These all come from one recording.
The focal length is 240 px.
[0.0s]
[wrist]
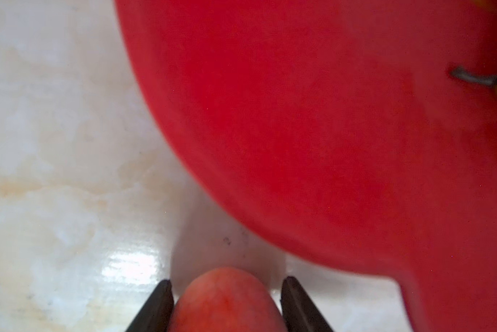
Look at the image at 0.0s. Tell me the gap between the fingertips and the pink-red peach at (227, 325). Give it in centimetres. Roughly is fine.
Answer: Roughly 2 cm.
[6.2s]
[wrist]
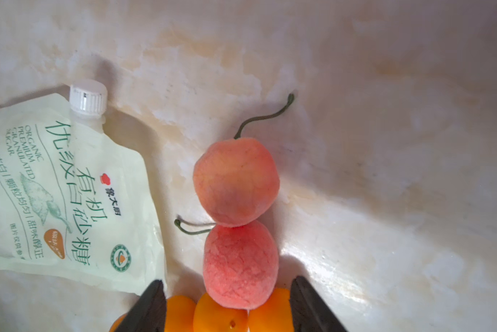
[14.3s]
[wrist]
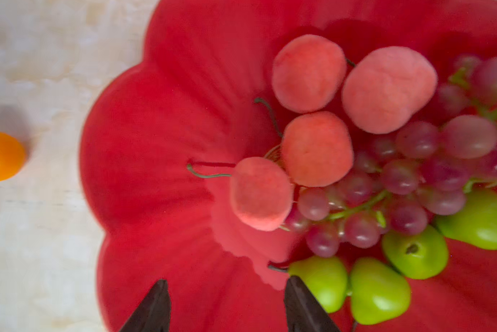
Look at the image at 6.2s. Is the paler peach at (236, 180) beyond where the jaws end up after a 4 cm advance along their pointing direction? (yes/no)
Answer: No
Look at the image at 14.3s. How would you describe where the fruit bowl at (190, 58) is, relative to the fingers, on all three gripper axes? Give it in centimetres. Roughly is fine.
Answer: Roughly 2 cm to the left, 7 cm up and 9 cm forward.
